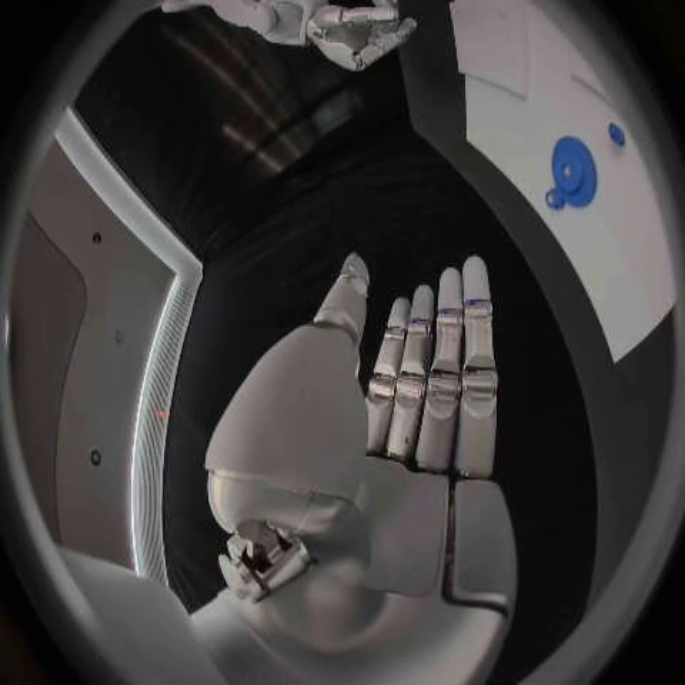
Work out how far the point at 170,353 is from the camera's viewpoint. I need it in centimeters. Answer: 132.6
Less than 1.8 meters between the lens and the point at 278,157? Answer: Yes.
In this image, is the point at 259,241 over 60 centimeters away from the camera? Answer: Yes.
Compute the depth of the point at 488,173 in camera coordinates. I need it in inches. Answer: 9.0
